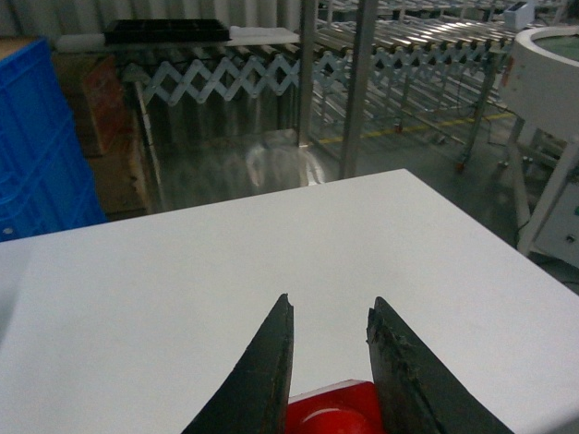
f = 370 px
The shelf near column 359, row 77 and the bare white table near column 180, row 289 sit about 0.746 meters from each other.
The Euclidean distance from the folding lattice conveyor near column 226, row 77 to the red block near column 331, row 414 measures 1.478 meters.
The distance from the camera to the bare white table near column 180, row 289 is 0.484 meters.
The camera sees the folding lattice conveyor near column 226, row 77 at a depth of 1.420 meters.
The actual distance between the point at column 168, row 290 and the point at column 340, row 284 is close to 0.226 meters.
